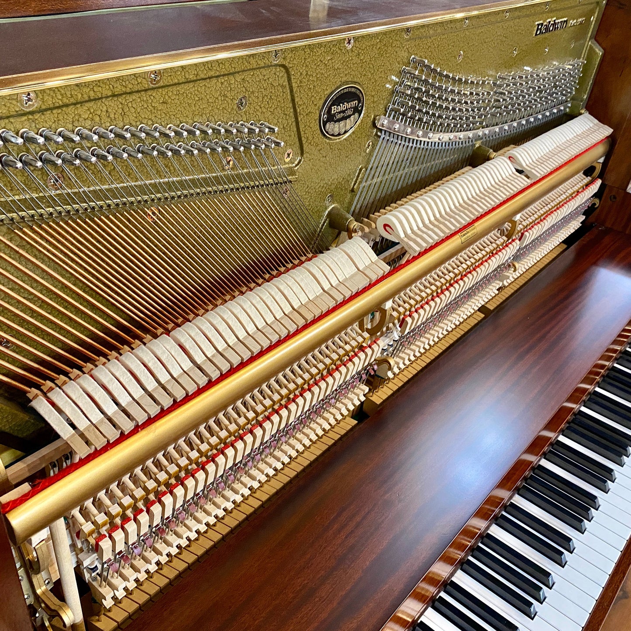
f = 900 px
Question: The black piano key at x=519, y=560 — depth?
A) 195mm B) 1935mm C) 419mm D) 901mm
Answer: D

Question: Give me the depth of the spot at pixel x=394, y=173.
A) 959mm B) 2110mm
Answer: A

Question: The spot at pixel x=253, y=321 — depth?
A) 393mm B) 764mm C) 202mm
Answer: B

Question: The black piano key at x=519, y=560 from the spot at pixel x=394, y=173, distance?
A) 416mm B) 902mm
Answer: A

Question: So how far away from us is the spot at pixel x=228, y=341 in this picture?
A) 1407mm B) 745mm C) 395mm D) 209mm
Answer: B

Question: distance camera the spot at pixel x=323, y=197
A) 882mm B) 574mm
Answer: A

